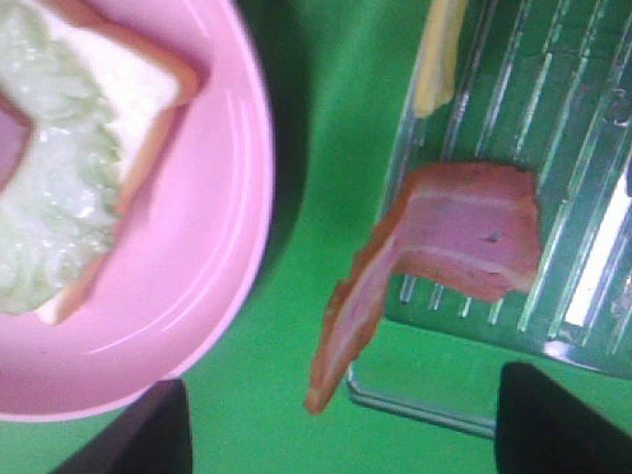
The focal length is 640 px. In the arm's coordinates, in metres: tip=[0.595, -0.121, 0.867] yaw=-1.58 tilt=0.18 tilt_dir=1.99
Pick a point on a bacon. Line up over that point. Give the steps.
Bacon: at (433, 251)
Spot straight below the gripper: (353, 319)
Offset right in the image ≈ 0.020 m
Offset up in the image ≈ -0.016 m (measured parallel to the ground, though from here the point appears above the landing spot)
Image right, in the arm's axes = (cos(yaw), sin(yaw)) = (cos(-1.58), sin(-1.58)) = (-0.009, -1.000)
Image up, in the arm's axes = (-sin(yaw), cos(yaw)) = (1.000, -0.009)
Move = offset right * image right + offset up * image up = 0.020 * (-0.009, -1.000) + (-0.016) * (1.000, -0.009) = (-0.016, -0.020) m
Goal = tip + move = (0.595, -0.121) + (-0.016, -0.020) = (0.579, -0.141) m
Length of the move = sqrt((-0.016)^2 + (-0.020)^2) = 0.026 m
Lined up to begin with (within 0.02 m)? 0.026 >= 0.02, so no
